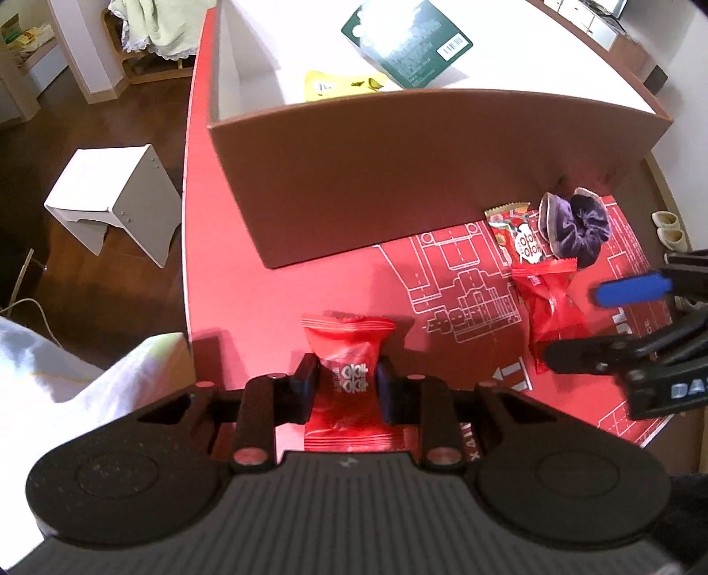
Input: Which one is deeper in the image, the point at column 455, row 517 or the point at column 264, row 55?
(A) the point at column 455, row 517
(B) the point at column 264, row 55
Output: (B) the point at column 264, row 55
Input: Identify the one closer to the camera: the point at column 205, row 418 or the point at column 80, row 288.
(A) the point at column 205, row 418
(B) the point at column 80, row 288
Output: (A) the point at column 205, row 418
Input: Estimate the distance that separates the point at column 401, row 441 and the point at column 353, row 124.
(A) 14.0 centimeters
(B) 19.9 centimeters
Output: (A) 14.0 centimeters
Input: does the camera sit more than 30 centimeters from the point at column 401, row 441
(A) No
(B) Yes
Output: (A) No
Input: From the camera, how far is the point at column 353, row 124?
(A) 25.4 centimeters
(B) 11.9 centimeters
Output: (B) 11.9 centimeters
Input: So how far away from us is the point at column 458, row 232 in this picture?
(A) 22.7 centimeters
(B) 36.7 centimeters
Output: (A) 22.7 centimeters
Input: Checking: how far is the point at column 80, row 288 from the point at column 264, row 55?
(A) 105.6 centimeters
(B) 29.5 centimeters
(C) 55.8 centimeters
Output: (A) 105.6 centimeters
